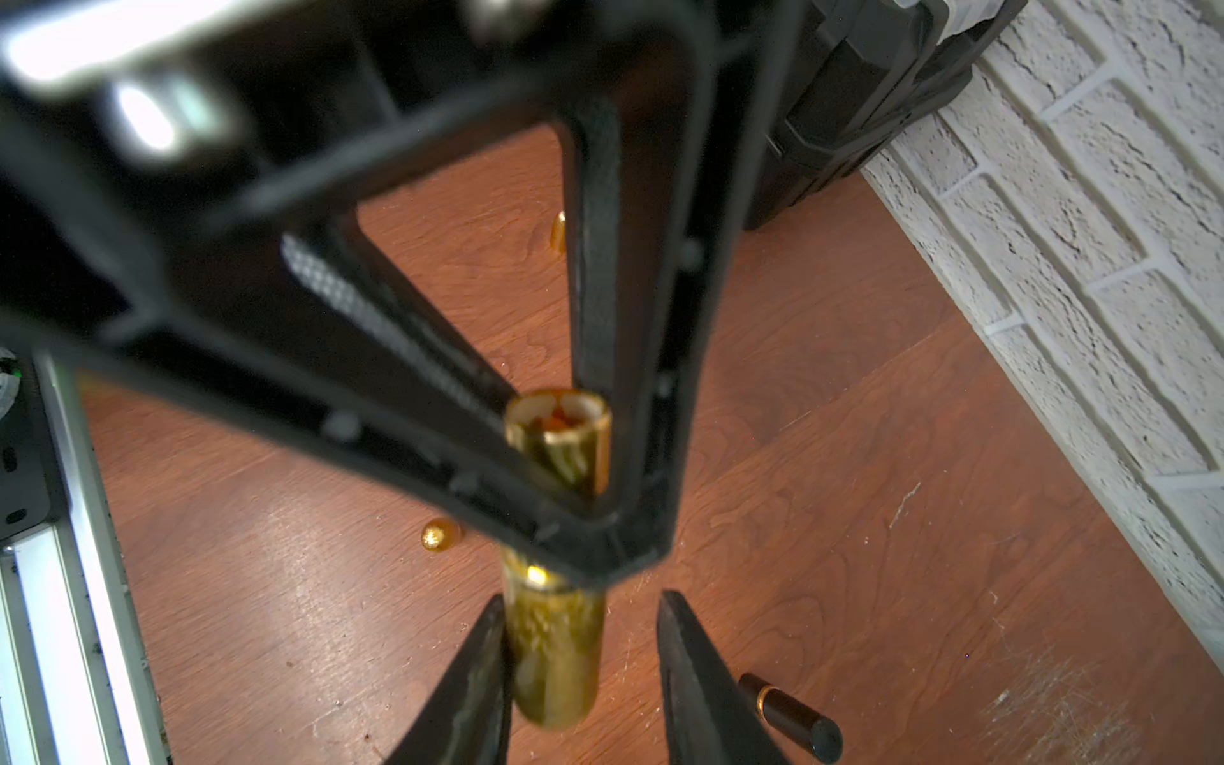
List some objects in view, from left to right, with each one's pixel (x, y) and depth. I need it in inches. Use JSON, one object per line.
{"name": "black cylinder", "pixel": [811, 730], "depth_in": 9.2}
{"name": "black plastic case", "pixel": [861, 72], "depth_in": 10.7}

